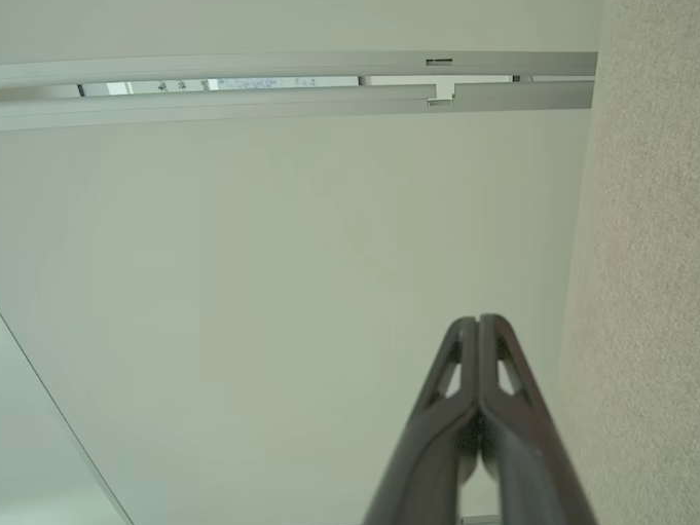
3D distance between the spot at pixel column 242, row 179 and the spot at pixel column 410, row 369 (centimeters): 45.3
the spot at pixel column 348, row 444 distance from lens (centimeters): 108.7
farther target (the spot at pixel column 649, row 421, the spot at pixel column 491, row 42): spot at pixel column 491, row 42
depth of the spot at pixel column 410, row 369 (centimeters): 96.7
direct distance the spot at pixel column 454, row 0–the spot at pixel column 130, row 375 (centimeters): 85.9
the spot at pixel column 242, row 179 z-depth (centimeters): 81.2
